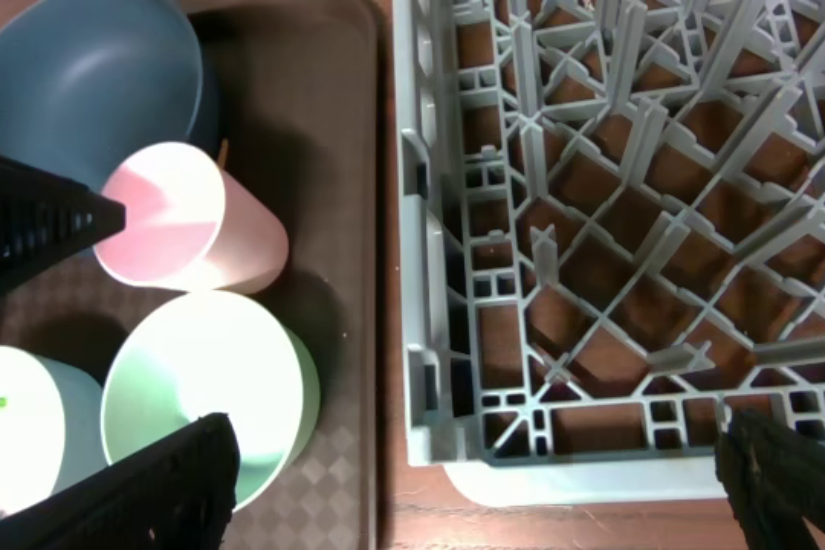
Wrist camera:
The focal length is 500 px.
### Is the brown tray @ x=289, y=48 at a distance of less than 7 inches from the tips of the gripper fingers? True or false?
false

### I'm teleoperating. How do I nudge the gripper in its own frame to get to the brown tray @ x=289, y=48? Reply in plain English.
In the end effector's own frame, reaching the brown tray @ x=289, y=48 takes a move of 5.3 inches to the left, 2.8 inches up and 12.8 inches forward.

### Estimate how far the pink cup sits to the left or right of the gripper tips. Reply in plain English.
To line the gripper up with the pink cup, it needs to move 4.9 inches to the left.

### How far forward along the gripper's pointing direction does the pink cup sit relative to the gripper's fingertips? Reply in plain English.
The axial distance from the jaws to the pink cup is 6.1 inches.

